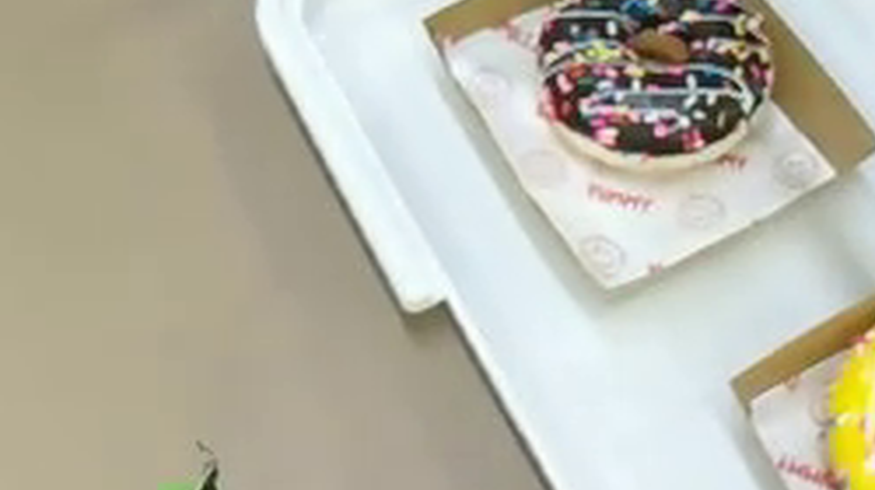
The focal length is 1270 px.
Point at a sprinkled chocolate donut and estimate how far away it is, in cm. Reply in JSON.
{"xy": [656, 61], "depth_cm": 48.9}
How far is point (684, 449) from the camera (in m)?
0.44
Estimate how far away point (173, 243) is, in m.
0.48
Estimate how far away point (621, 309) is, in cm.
46.8
